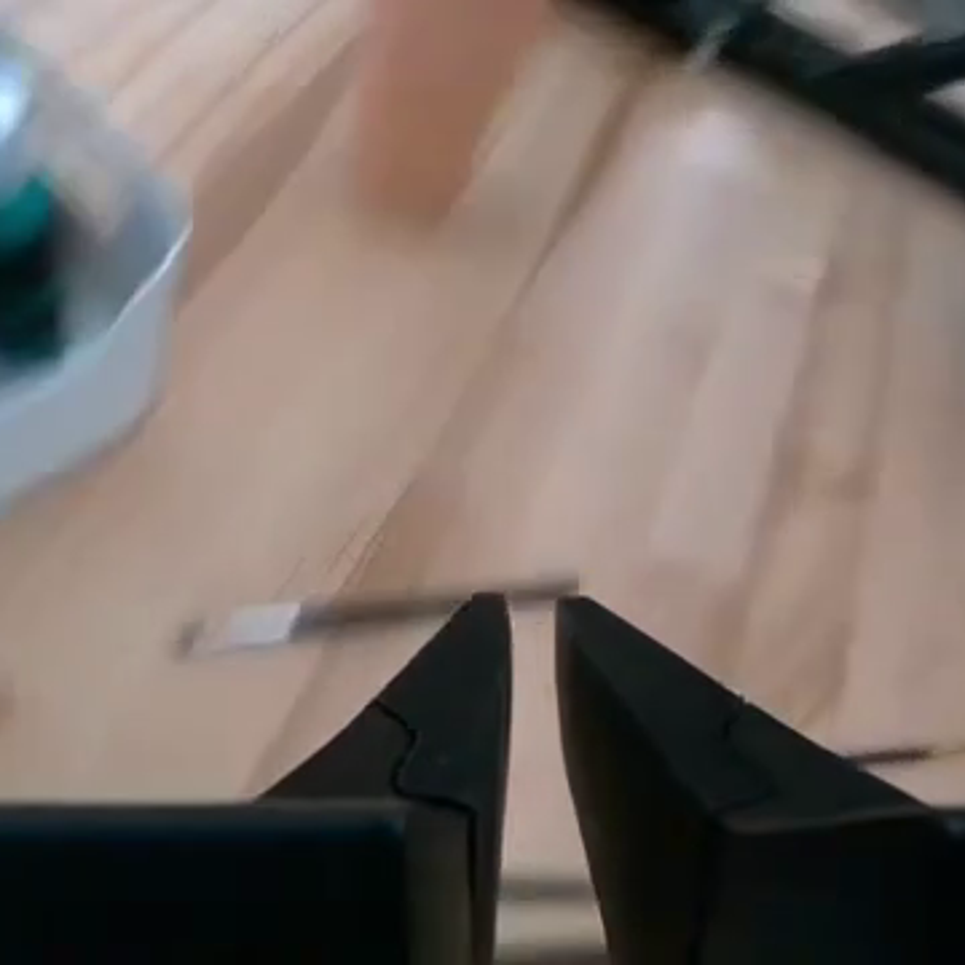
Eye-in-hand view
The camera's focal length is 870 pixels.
Query: Relative to my gripper, is the paintbrush @ (x=264, y=625) on the left or the right?
Result: left
Query: What is the projected distance from the fingertips to the paintbrush @ (x=264, y=625) along the approach direction? No need to be exact. Say it as you would aloud.
Result: fifteen centimetres
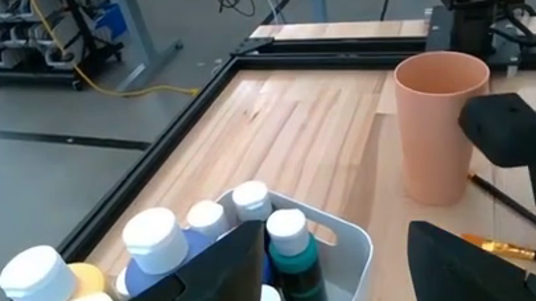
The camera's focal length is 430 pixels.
Query: Relative to my gripper, is the blue bottle @ (x=293, y=248) on the left or the right?
Result: left
Query: What is the projected distance from the fingertips to the orange-brown cup @ (x=441, y=77) along the approach direction? No need to be exact. Say it as you would aloud.
Result: twenty-nine centimetres
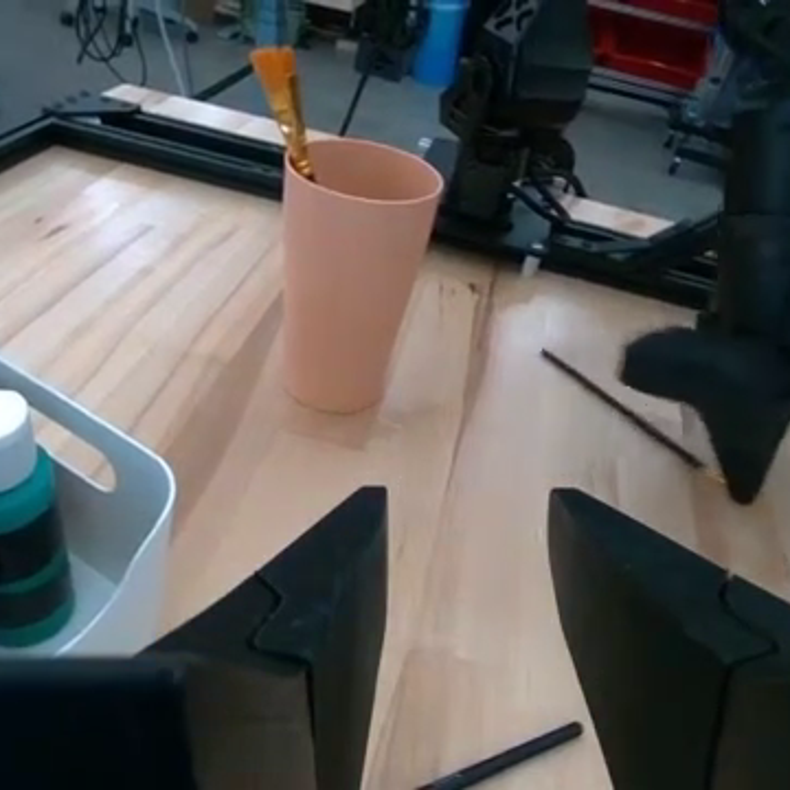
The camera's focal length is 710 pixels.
Query: Relative to my gripper, is the cup @ (x=360, y=216) on the left or the right?
Result: left
Query: What is the projected distance from the fingertips to the cup @ (x=360, y=216) along the approach direction? No need to be exact. Say it as you would aloud.
Result: twenty-three centimetres
